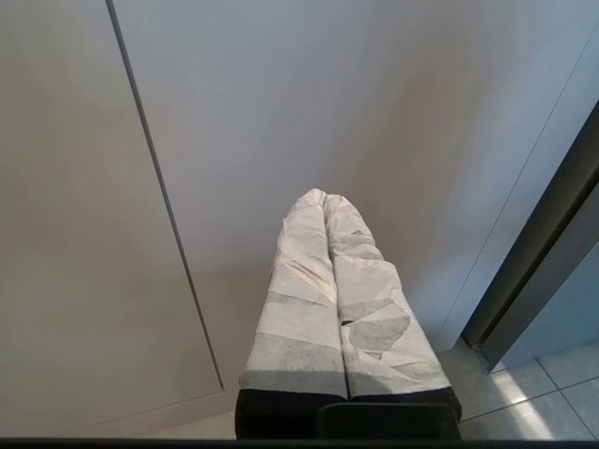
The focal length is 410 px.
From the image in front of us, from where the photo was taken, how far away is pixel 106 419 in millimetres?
715

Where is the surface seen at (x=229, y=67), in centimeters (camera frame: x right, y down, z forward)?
(-6.0, -13.4, 34.5)

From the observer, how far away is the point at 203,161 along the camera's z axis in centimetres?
40.2

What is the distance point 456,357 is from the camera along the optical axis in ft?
3.10

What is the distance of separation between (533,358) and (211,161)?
0.89 meters

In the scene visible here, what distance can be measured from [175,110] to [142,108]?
28mm

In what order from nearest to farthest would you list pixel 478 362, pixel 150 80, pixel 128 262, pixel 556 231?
pixel 150 80 < pixel 128 262 < pixel 556 231 < pixel 478 362

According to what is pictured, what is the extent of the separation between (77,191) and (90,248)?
80 mm

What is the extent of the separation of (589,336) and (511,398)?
24.0 centimetres

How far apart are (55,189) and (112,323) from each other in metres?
0.23

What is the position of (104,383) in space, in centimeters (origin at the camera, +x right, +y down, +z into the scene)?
(-31.1, 25.2, 63.0)

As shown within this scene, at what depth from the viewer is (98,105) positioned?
1.092 ft

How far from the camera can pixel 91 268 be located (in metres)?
0.46

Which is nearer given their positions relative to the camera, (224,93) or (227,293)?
(224,93)

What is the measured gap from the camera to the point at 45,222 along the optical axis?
0.40 meters

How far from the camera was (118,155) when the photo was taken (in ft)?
1.21

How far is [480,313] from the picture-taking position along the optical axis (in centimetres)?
88.0

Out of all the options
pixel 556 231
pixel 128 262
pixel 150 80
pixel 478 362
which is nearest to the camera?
pixel 150 80

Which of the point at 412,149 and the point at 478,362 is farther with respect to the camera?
the point at 478,362

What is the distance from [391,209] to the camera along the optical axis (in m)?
0.54

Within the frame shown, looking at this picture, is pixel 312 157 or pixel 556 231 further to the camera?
pixel 556 231

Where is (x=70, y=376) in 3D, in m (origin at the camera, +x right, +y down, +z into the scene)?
(-0.343, 0.227, 0.589)

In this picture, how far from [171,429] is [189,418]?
0.05 metres
